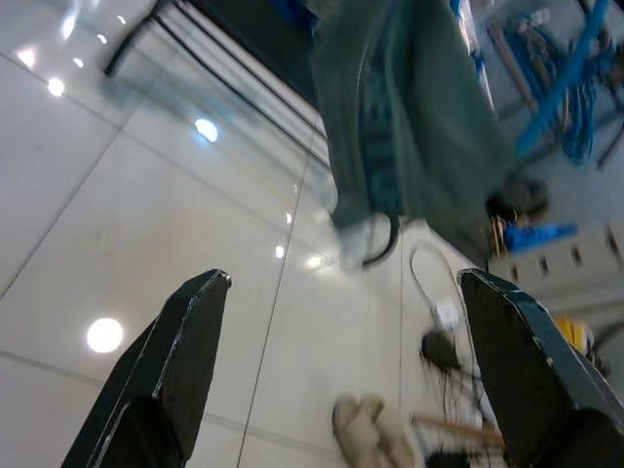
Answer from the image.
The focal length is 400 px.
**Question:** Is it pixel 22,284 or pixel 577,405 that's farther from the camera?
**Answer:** pixel 22,284

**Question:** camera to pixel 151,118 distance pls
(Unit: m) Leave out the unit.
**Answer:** 0.949

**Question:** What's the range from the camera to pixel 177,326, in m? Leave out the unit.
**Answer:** 0.079

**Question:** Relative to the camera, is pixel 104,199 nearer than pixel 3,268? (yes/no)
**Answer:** no

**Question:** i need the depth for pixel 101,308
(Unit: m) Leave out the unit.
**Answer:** 0.750

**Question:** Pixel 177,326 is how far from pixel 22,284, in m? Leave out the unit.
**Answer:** 0.771

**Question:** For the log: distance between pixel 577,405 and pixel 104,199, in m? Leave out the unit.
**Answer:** 0.897

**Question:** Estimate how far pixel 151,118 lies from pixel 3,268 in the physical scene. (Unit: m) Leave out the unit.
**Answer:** 0.458

